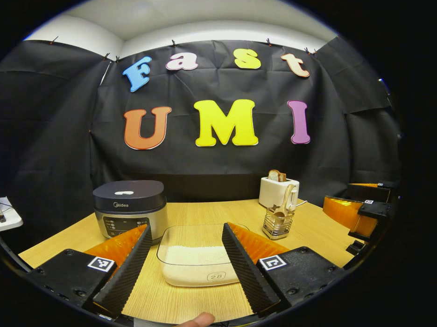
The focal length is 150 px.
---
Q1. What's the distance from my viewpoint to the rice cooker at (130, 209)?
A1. In camera coordinates, the rice cooker at (130, 209) has a depth of 10.9 inches.

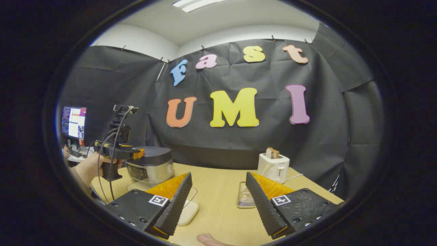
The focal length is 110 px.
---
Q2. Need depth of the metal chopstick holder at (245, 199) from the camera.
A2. Looking through the camera, the metal chopstick holder at (245, 199) is about 12.3 inches away.

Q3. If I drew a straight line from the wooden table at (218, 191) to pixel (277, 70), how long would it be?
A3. The wooden table at (218, 191) and pixel (277, 70) sit about 39.3 inches from each other.

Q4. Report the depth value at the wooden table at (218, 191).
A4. From the lens, the wooden table at (218, 191) is about 17.9 inches away.

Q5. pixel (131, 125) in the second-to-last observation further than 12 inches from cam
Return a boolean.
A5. True

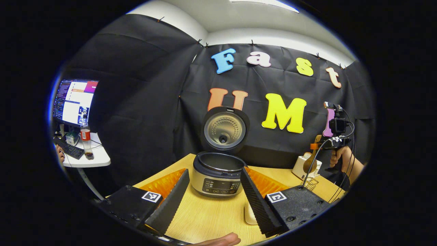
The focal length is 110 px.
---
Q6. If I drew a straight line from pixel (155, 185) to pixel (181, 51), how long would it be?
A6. Going straight from pixel (155, 185) to pixel (181, 51) covers 46.3 inches.

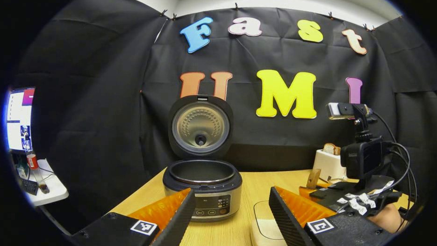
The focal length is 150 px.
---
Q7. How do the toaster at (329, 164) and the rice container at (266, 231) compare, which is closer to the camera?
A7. Comparing the toaster at (329, 164) and the rice container at (266, 231), the smaller distance from the camera belongs to the rice container.

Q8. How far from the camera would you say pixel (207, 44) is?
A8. The distance from the camera to pixel (207, 44) comes out to 33.0 inches.

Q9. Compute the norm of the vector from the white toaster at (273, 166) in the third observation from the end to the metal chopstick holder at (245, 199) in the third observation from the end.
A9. Measured point to point, the white toaster at (273, 166) in the third observation from the end and the metal chopstick holder at (245, 199) in the third observation from the end are 8.4 inches apart.

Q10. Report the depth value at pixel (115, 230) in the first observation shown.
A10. Measured from the camera, pixel (115, 230) in the first observation shown is 10.4 inches away.

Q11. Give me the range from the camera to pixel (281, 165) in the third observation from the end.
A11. The image puts pixel (281, 165) in the third observation from the end at a depth of 17.2 inches.

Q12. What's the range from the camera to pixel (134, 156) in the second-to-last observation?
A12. Judging by eye, pixel (134, 156) in the second-to-last observation is 24.8 inches from the camera.

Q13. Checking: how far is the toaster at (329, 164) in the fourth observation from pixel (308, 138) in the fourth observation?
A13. As the crow flies, the toaster at (329, 164) in the fourth observation to pixel (308, 138) in the fourth observation is 8.0 inches.

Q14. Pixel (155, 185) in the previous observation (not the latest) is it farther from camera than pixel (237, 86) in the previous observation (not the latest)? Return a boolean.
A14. False

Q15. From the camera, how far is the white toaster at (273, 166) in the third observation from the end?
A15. From where the picture was taken, the white toaster at (273, 166) in the third observation from the end is about 17.0 inches away.

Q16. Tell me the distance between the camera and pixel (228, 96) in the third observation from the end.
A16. Judging by eye, pixel (228, 96) in the third observation from the end is 32.1 inches from the camera.

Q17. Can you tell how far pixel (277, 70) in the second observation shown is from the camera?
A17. The range from the camera to pixel (277, 70) in the second observation shown is 26.1 inches.

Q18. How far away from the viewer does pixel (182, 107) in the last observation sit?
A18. Pixel (182, 107) in the last observation lies at roughly 17.7 inches from the camera.

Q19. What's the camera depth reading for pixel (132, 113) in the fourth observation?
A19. The image puts pixel (132, 113) in the fourth observation at a depth of 31.8 inches.

